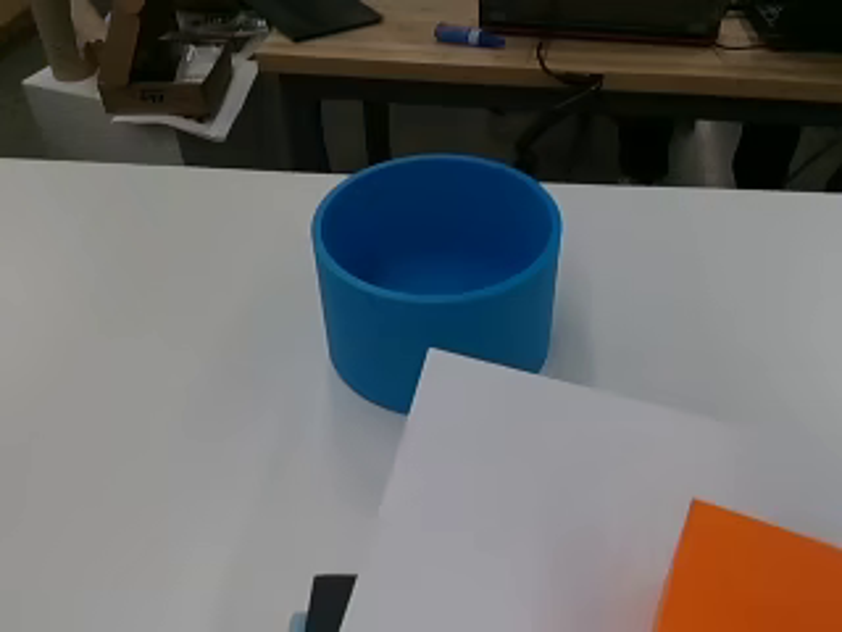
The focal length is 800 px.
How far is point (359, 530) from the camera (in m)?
0.473
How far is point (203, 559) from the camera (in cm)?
46.3
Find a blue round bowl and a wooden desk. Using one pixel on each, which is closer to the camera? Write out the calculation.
Blue round bowl: at (438, 269), depth: about 63.8 cm
Wooden desk: at (553, 51), depth: about 124.4 cm
Depths: 63.8 < 124.4
Closer: blue round bowl
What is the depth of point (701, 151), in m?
2.334
